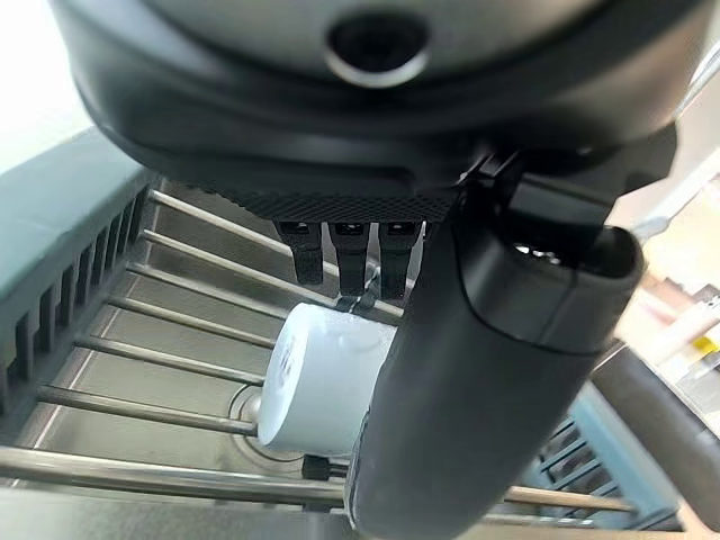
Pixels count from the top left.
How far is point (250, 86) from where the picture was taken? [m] 0.044m
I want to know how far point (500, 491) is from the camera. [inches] 2.9in
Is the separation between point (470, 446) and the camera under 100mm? Yep
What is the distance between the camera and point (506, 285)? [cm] 5.1cm
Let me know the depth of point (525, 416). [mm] 61mm
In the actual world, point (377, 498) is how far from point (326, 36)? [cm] 9.2cm
